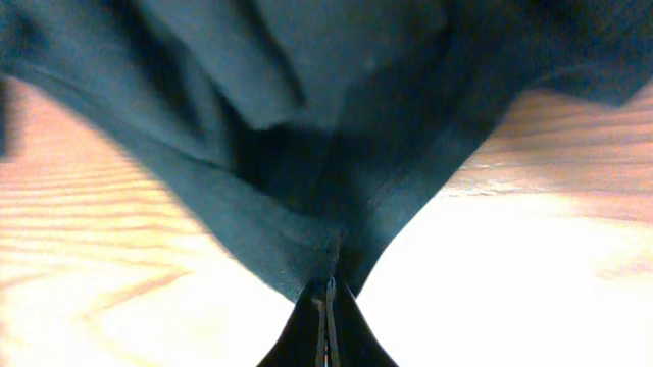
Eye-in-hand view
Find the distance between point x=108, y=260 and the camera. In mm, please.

roughly 193 mm

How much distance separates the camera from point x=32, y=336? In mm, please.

roughly 241 mm

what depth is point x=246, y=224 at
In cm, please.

roughly 15 cm

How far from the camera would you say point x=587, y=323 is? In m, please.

roughly 0.12 m

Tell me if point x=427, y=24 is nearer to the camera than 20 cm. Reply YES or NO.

YES

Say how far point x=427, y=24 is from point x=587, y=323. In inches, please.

roughly 5 in

